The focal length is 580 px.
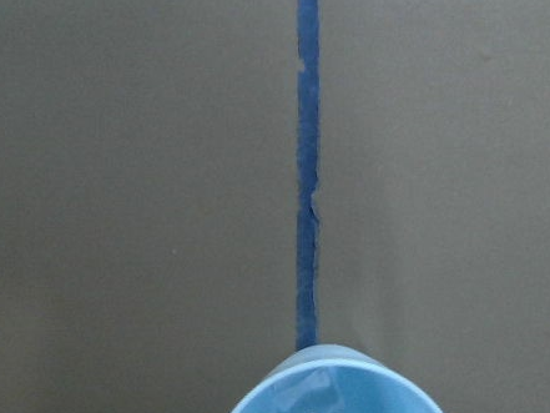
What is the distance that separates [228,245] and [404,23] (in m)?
0.126

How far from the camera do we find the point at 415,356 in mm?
247

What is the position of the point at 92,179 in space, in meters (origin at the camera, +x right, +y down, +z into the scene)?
(-0.081, -0.012, 0.261)

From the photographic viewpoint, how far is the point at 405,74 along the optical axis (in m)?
0.254

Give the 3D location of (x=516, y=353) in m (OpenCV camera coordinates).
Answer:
(0.104, 0.064, 0.244)

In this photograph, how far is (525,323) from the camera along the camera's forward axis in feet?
0.803

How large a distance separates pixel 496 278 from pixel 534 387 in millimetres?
49

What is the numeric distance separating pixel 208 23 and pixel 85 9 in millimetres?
56

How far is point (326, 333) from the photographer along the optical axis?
25.0cm

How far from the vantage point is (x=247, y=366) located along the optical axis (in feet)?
0.826

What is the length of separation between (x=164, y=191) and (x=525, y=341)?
0.171 metres

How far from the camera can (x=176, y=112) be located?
0.260 metres

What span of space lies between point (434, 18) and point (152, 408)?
0.696 feet

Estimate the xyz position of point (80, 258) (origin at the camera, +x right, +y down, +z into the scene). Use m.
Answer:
(-0.085, 0.023, 0.259)

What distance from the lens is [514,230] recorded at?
0.247 m

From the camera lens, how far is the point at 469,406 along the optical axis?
244 mm

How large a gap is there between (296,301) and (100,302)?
0.086 metres

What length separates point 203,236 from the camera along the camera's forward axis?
256 millimetres

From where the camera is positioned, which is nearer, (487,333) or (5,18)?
(487,333)
